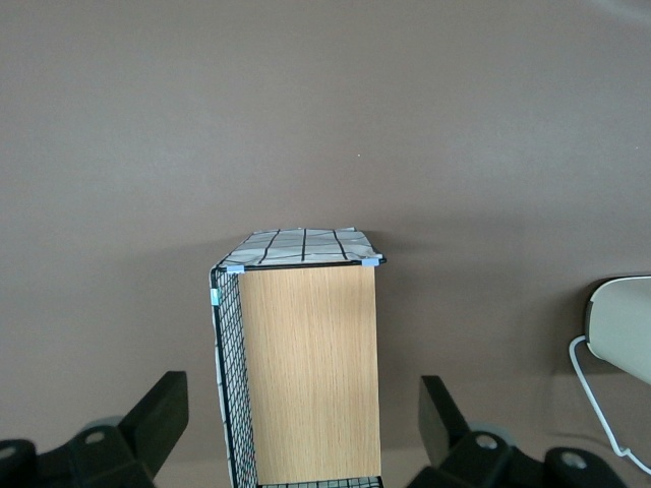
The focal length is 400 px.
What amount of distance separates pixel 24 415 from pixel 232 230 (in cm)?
42.9

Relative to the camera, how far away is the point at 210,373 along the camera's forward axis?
0.589 m

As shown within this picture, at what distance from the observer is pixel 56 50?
52.9 cm

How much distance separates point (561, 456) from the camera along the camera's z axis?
9.2 centimetres

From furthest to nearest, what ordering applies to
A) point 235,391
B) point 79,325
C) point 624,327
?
point 79,325, point 624,327, point 235,391

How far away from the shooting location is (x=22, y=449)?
0.093 m

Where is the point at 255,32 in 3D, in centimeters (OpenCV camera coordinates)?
(-9.8, -29.3, 52.9)

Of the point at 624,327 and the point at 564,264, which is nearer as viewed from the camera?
the point at 624,327

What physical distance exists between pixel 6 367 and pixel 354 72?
0.658m

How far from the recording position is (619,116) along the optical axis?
562 mm

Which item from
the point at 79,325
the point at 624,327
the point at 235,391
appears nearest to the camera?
the point at 235,391

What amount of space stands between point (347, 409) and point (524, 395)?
35.6cm

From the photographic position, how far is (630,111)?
561mm

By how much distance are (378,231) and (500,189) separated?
0.613 feet

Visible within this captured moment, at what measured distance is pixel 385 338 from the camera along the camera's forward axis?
1.987 ft

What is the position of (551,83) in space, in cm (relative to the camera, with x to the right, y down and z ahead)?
(31.4, -23.3, 55.1)

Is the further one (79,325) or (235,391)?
(79,325)

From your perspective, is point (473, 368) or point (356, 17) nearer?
point (356, 17)

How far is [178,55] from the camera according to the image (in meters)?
0.531

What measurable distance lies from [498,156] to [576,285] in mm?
231

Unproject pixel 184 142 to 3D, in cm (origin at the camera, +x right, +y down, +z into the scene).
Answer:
(-20.0, -14.8, 54.7)

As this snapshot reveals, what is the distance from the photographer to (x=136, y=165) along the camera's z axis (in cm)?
55.0

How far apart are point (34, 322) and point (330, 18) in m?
0.607
